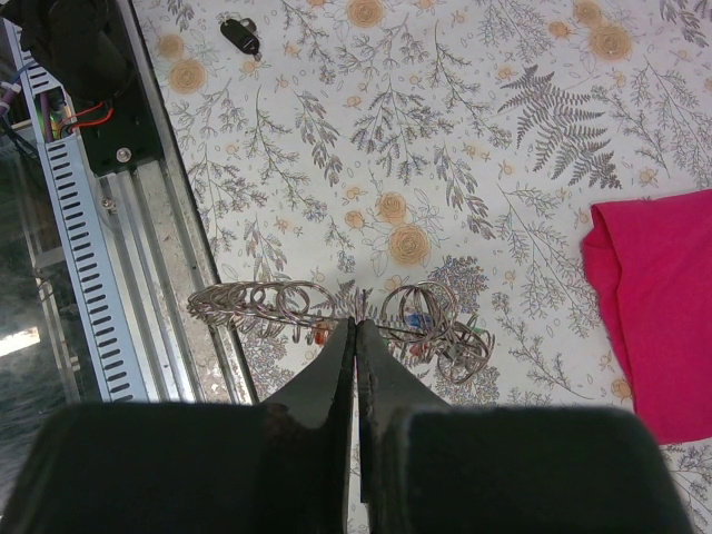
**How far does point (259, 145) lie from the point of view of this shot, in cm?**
Around 43.9 cm

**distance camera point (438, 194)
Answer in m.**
Around 0.431 m

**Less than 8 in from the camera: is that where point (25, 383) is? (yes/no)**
No

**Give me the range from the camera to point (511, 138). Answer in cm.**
Around 44.2 cm

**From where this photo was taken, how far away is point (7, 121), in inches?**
Around 17.5 in

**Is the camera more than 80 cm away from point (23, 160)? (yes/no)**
No

